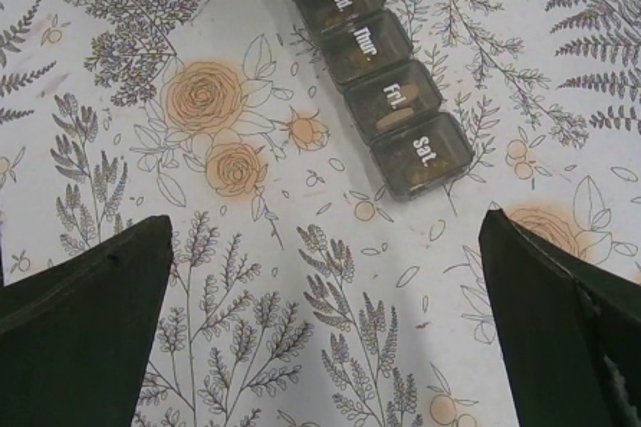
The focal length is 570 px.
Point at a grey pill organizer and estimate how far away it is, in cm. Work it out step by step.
Location: (418, 144)
Edge pixels: (325, 59), (398, 20)
Apparent span = sqrt((398 - 325)^2 + (59 - 20)^2) = 83 px
Actual span ≈ 3.7 cm
Distance = focal length * actual span / apparent span = 570 * 3.7 / 83 = 25.4 cm
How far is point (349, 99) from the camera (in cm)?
25.6
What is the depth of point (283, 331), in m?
0.243
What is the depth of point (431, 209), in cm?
25.7
